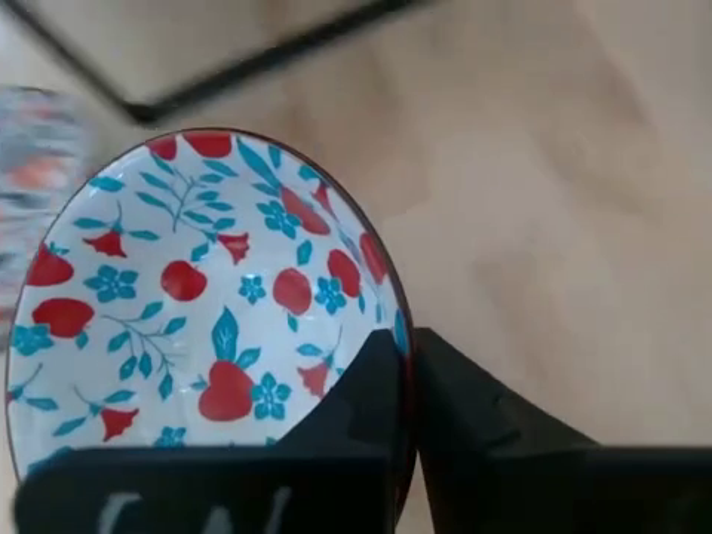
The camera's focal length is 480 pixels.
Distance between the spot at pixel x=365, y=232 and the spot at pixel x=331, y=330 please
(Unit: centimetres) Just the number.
4.4

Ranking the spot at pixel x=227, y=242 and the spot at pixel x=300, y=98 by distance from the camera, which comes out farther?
spot at pixel x=300, y=98

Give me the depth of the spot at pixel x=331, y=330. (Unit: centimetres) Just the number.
14.1

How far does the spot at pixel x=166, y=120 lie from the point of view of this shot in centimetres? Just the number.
25.5

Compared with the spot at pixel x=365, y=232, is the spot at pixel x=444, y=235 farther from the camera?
yes

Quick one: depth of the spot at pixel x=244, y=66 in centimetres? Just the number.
25.5

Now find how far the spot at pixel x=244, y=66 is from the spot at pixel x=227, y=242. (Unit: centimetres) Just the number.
14.6

